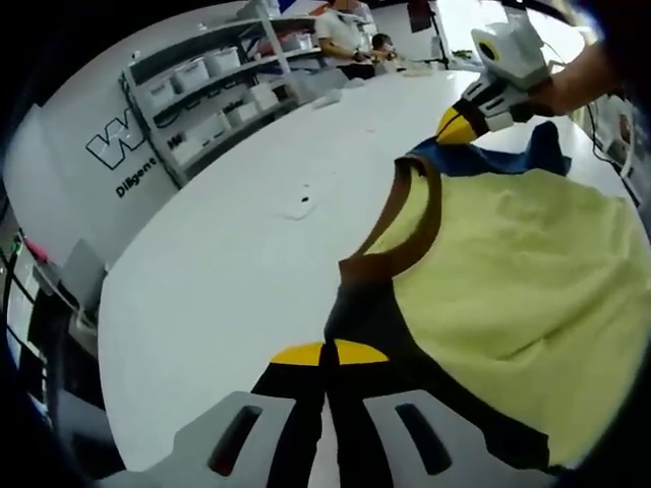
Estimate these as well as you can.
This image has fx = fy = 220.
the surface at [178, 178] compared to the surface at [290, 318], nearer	surface at [290, 318]
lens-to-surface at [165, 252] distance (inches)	12.7
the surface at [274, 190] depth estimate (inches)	12.7
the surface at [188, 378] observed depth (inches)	5.6
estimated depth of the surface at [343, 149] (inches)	13.8
